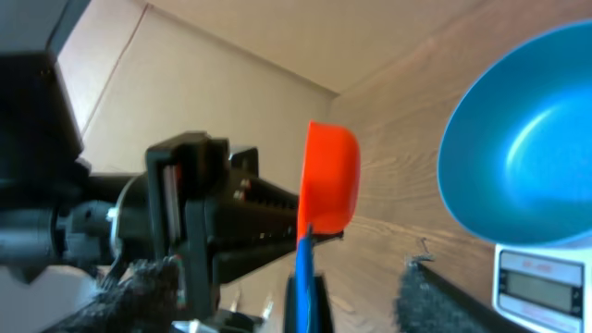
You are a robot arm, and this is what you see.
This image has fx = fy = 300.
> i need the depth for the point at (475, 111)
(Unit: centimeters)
29.3
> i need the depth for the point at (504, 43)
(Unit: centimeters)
40.2
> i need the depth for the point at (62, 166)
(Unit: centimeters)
15.9
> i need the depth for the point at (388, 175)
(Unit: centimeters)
56.2
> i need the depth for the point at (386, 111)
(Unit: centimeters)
64.7
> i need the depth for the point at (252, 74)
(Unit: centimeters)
95.2
